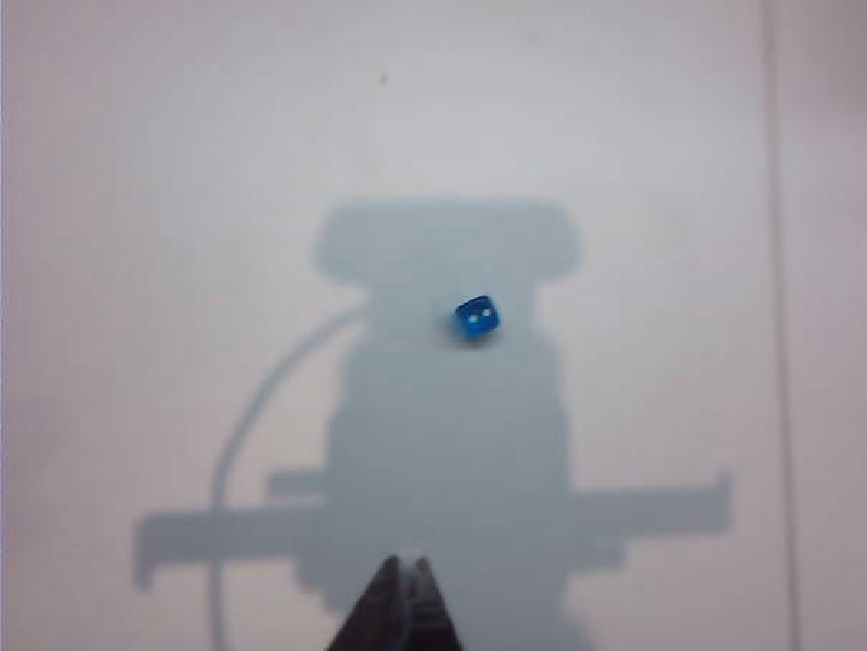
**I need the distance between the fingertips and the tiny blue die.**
0.120 m

